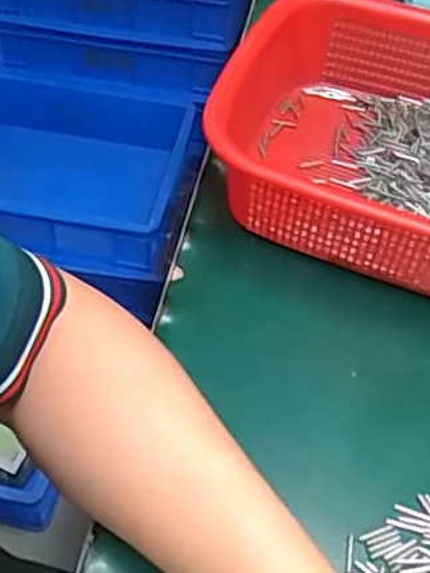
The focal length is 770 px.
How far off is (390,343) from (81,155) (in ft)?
3.226

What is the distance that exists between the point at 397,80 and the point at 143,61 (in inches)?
28.83

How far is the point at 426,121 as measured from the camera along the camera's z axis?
0.529 meters

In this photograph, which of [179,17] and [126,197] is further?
[126,197]

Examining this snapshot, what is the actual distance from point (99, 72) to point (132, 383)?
0.991 m

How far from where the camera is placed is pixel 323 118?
550 millimetres

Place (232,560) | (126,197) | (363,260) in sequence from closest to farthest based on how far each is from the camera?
(232,560)
(363,260)
(126,197)

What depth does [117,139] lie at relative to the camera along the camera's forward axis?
4.296ft

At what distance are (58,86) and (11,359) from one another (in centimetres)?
100.7

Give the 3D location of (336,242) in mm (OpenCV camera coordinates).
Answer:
(70, -25, 442)

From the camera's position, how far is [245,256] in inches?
18.46

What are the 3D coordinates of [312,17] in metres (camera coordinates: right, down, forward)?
(0.069, -0.190, 0.535)

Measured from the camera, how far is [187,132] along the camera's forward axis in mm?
1281

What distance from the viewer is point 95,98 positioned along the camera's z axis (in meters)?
1.271

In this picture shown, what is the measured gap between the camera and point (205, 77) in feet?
3.999

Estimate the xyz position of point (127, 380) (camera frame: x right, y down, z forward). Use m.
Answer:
(-0.038, 0.041, 0.342)

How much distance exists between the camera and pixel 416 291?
45.1 cm

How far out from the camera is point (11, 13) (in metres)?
1.187

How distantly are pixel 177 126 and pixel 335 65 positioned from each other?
2.421ft

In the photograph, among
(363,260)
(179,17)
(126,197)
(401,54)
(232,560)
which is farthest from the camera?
(126,197)

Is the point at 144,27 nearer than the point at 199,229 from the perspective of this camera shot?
No

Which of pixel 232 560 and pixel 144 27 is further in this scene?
pixel 144 27

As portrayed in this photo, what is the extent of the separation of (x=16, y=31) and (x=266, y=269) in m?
0.916
